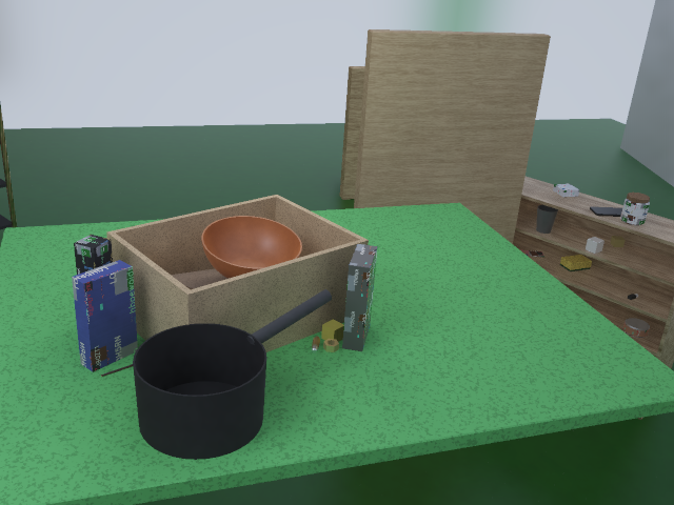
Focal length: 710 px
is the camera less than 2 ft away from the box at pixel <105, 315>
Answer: No
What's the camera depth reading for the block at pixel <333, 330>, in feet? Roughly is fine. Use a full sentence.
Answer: The distance from the camera to the block at pixel <333, 330> is 4 ft.
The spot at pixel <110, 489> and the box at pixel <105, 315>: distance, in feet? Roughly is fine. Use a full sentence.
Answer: Measured in 3D, the distance from the spot at pixel <110, 489> to the box at pixel <105, 315> is 1 ft.
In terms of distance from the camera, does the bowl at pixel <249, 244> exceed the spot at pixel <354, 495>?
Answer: No
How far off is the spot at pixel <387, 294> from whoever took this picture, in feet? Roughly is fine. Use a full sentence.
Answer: The estimated depth of the spot at pixel <387, 294> from the camera is 5 ft.
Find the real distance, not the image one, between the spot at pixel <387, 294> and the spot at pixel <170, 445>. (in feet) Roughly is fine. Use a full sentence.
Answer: The distance separating the spot at pixel <387, 294> and the spot at pixel <170, 445> is roughly 2 ft.
